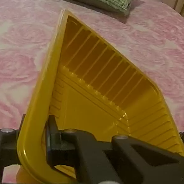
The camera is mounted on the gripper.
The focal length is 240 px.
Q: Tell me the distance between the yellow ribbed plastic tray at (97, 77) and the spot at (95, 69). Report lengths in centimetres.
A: 1.5 cm.
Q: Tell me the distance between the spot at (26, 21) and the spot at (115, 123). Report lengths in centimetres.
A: 43.0 cm.
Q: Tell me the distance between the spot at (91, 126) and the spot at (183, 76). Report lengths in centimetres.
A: 38.9 cm.
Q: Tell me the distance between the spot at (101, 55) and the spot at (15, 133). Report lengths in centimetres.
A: 27.0 cm.
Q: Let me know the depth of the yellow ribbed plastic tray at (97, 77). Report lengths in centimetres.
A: 37.7 cm.
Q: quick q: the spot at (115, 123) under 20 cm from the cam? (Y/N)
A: N.
